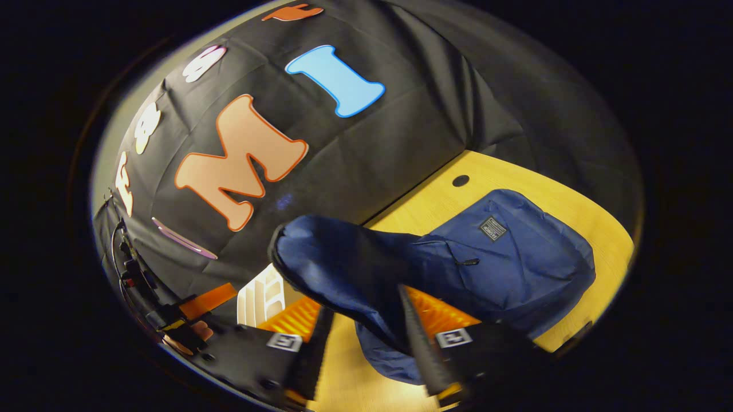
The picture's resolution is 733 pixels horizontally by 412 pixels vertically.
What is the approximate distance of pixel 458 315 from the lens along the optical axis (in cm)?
8.5

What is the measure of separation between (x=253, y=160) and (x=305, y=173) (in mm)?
136

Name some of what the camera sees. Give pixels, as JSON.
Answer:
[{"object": "white bookshelf", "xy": [260, 294]}, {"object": "yellow table", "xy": [561, 198]}, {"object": "blue schoolbag", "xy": [509, 258]}]

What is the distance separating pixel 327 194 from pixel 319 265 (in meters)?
0.32

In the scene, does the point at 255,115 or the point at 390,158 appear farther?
the point at 390,158

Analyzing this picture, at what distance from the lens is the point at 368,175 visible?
1.335 feet

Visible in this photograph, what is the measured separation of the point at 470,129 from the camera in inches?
14.00

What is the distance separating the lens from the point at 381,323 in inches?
4.15

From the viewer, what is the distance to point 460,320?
3.10 inches

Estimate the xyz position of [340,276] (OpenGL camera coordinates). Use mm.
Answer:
(-18, -44, -112)

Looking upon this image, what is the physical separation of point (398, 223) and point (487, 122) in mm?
437

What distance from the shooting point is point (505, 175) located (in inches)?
11.64

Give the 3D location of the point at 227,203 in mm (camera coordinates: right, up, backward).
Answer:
(-362, 48, -328)

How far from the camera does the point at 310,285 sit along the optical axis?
103 mm

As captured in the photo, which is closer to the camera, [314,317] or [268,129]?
[314,317]

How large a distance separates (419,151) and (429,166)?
0.06 metres

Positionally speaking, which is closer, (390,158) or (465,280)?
(465,280)

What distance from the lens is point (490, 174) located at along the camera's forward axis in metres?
0.34
